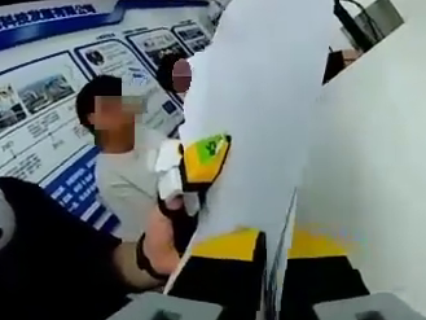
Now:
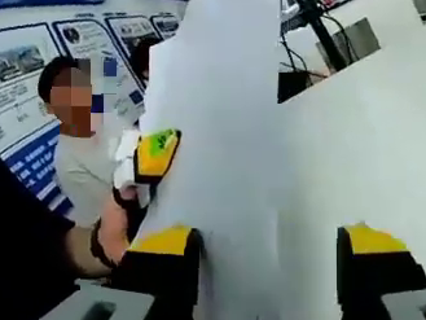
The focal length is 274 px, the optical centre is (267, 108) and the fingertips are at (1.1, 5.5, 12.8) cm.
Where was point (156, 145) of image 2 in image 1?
[204, 152]
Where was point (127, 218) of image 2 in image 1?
[172, 228]
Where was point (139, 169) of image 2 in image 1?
[187, 177]
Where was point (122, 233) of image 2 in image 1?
[169, 244]
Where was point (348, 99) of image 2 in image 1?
[376, 80]
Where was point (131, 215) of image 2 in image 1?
[176, 225]
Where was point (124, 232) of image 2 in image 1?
[171, 243]
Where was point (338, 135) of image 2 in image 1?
[373, 118]
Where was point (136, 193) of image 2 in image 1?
[183, 202]
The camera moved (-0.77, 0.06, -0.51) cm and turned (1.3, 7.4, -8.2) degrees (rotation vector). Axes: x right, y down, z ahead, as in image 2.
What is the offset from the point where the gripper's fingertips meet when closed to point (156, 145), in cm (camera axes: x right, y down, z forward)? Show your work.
Match in image 1: (204, 152)
Lens distortion: too large to triangulate
Estimated depth ≈ 19.2 cm
Right of the camera ≈ -8.3 cm
Down from the camera ≈ 2.8 cm
From the fingertips = (right, down, depth) − fingertips = (-8.3, 2.8, 19.2) − (1.1, 5.5, 12.8) = (-9.4, -2.7, 6.4) cm
Between the fingers? no
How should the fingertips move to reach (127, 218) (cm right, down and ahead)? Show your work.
Match in image 1: (172, 228)
Lens distortion: too large to triangulate
Estimated depth ≈ 24.8 cm
Right of the camera ≈ -14.9 cm
Down from the camera ≈ 11.8 cm
From the fingertips = (right, down, depth) − fingertips = (-14.9, 11.8, 24.8) − (1.1, 5.5, 12.8) = (-16.0, 6.3, 12.0) cm
Between the fingers? no
